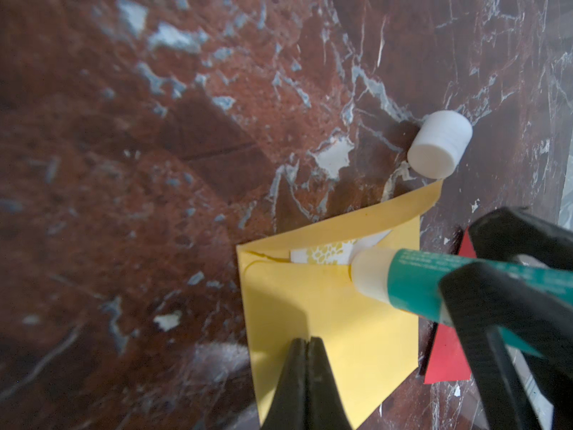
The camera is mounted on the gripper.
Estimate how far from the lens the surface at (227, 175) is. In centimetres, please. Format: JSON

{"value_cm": 7.6}

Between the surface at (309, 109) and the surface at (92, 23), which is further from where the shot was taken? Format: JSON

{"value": "surface at (309, 109)"}

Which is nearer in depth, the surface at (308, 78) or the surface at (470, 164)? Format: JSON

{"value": "surface at (308, 78)"}

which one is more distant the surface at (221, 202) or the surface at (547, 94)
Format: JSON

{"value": "surface at (547, 94)"}

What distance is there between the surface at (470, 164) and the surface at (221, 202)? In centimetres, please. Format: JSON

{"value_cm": 18.6}

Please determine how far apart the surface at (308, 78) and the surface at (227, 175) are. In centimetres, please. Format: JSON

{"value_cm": 4.5}

